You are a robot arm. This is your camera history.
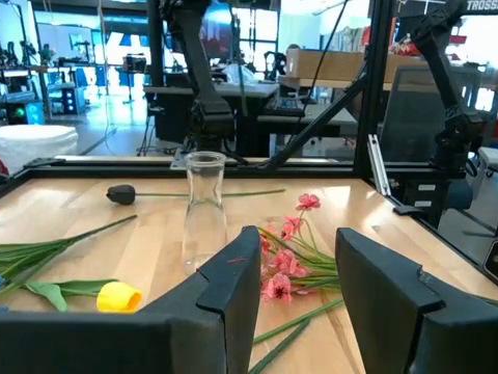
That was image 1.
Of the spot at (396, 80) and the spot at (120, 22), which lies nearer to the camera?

the spot at (396, 80)

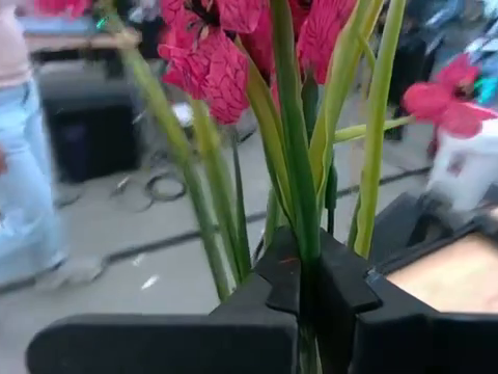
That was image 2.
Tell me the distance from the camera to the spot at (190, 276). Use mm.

~1690 millimetres

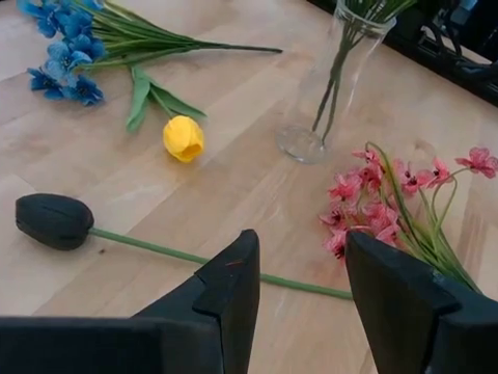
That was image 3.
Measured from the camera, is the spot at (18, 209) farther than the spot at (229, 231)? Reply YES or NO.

NO

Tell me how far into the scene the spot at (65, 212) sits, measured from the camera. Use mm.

~219 millimetres

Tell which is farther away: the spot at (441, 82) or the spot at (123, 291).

the spot at (441, 82)

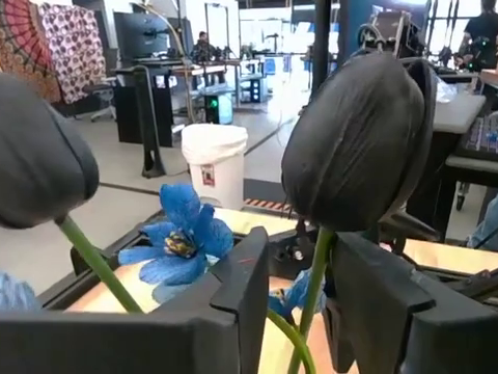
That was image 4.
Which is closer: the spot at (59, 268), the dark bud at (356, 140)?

the dark bud at (356, 140)

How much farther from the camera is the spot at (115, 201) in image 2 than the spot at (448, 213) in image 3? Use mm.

1841 millimetres

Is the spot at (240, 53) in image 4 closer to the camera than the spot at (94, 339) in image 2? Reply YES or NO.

NO

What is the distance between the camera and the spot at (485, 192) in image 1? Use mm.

~3174 millimetres

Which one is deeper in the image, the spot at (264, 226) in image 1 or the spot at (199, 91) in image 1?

the spot at (199, 91) in image 1

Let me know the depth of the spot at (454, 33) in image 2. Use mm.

~3766 millimetres

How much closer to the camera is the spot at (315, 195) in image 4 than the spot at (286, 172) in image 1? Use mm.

686 millimetres

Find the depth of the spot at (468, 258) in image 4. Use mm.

~509 millimetres

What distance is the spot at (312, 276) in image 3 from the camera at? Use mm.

~261 millimetres

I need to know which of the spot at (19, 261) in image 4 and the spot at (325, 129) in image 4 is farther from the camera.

the spot at (19, 261) in image 4

